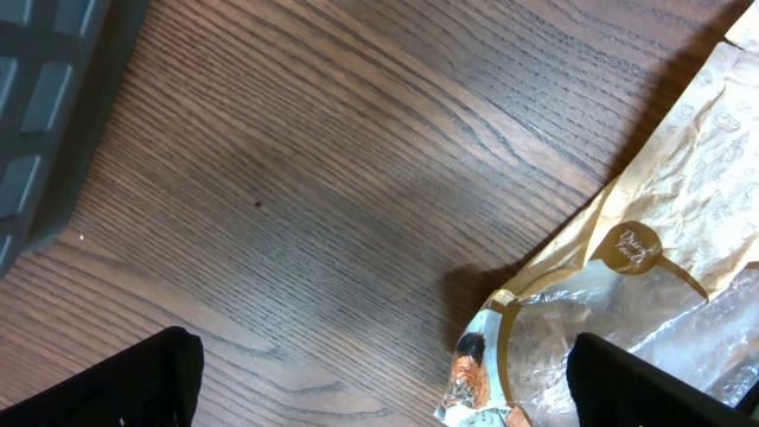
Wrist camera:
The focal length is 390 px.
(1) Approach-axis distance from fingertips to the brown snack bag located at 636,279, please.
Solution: 6.2 centimeters
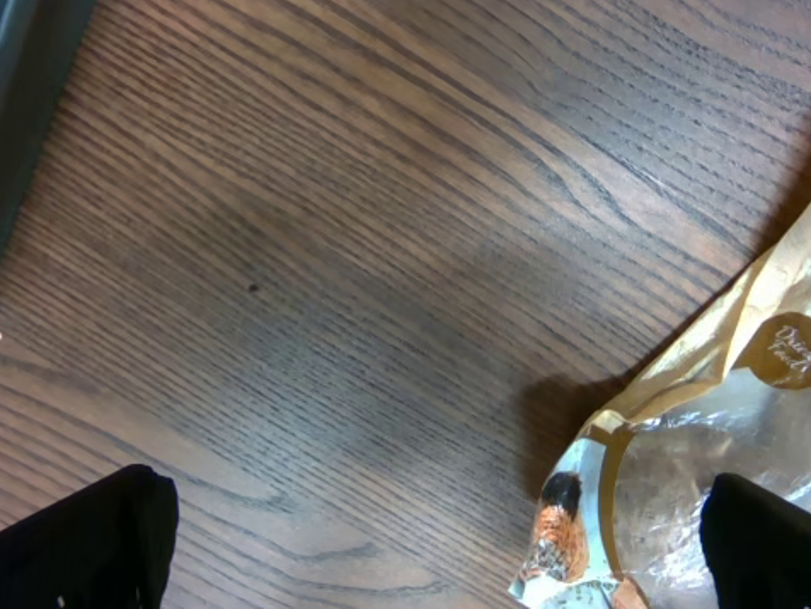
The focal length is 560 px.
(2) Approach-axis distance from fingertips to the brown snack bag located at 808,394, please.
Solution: 6.1 centimeters
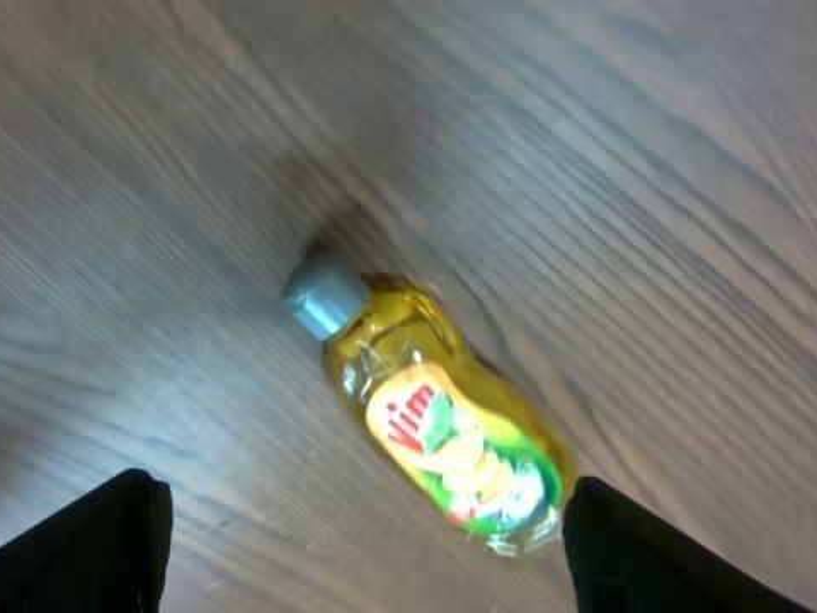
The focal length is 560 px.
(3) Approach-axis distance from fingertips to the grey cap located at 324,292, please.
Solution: 12.6 centimeters
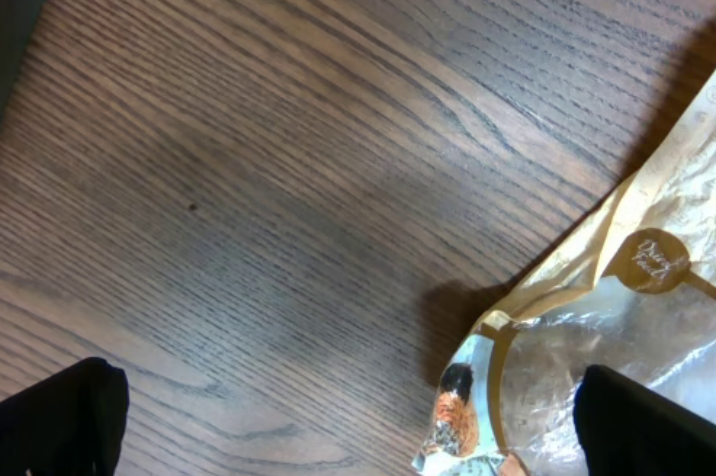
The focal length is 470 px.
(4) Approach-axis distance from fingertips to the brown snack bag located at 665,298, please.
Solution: 6.1 centimeters
